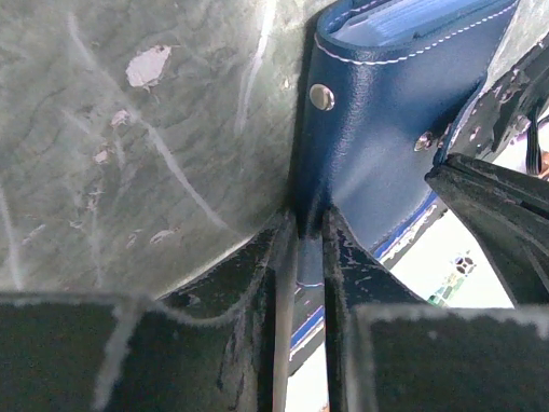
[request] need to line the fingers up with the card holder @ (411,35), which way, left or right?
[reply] Right
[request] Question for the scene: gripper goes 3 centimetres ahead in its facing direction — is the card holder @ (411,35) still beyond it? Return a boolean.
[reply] False
